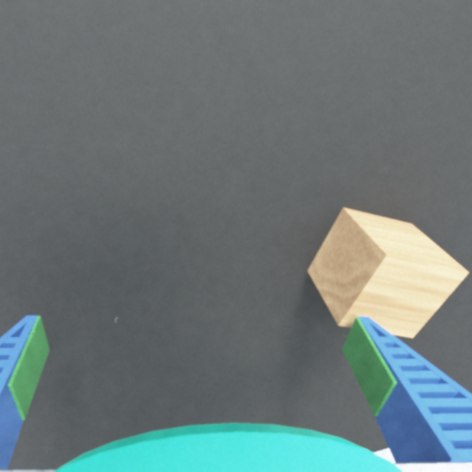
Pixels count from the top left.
the cube side relative to gripper (left/right) = right
the surface at (243, 147) left/right from fingers = right 15 millimeters
hand lateral shift for the surface at (401, 30) = right 58 millimeters
forward gap from fingertips along the approach axis to the surface at (401, 30) = 35 millimeters
